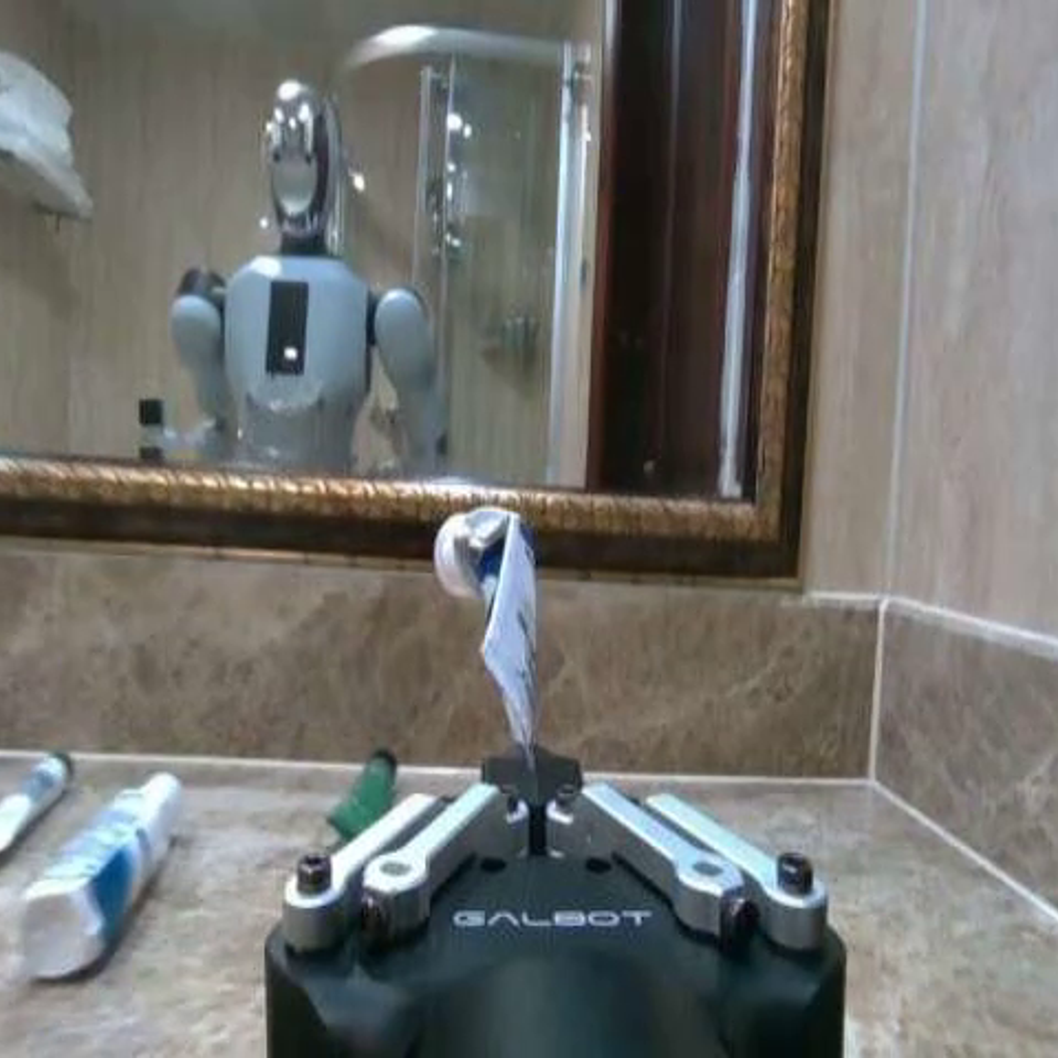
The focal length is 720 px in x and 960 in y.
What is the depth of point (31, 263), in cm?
54.3
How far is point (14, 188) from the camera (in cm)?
54.7
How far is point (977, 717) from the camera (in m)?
0.512
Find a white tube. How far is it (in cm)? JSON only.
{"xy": [80, 904], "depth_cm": 32.8}
